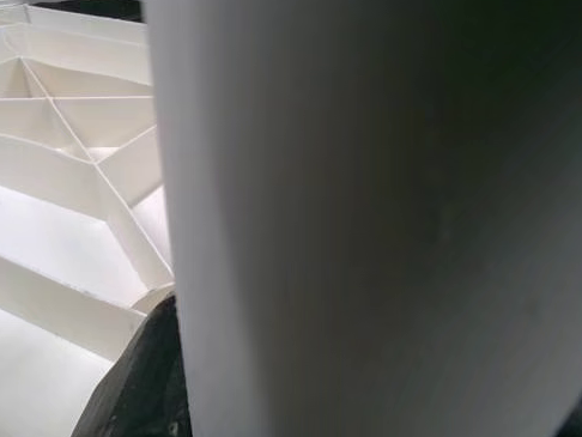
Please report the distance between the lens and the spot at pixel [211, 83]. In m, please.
0.045 metres
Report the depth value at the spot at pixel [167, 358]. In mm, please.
63 millimetres
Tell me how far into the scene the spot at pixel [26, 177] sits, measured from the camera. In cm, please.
22.3 centimetres
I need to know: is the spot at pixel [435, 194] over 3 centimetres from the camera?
Yes
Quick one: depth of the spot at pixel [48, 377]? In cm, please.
14.4 centimetres
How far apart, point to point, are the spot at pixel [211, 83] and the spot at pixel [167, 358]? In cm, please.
3.7 centimetres
